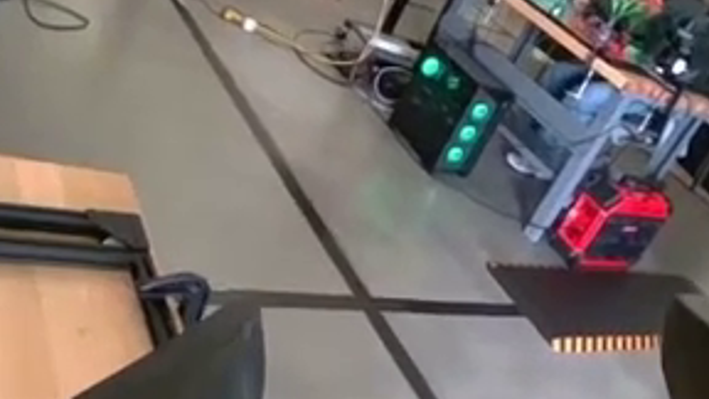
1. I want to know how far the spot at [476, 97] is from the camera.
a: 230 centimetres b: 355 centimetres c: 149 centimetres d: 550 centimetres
b
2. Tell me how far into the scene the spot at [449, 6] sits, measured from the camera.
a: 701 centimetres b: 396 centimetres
b
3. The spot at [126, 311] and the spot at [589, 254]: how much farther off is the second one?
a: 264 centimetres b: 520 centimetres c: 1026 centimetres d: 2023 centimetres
a
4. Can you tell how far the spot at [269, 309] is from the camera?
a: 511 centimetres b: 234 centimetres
b
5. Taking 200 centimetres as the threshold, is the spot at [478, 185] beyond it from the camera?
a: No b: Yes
b
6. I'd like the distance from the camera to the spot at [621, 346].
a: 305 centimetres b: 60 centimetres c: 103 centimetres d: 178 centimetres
a
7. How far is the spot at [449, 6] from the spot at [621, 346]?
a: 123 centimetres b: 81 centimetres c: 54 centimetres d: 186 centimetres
d
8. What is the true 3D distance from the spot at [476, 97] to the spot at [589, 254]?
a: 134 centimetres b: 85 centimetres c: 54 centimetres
b
